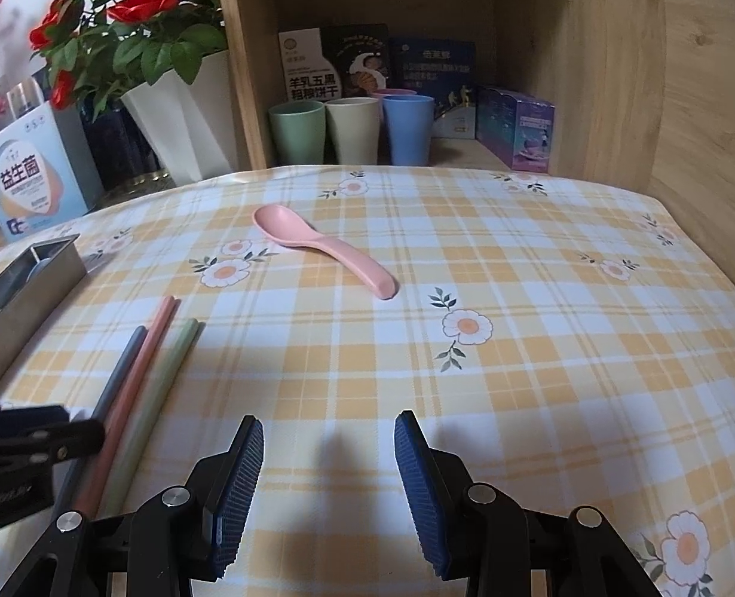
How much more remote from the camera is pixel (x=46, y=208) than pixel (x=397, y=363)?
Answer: roughly 28.7 cm
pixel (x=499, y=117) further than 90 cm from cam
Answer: no
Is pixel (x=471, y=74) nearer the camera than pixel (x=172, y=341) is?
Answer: no
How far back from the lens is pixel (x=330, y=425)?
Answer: roughly 15.9 cm
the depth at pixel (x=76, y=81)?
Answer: roughly 28.8 cm
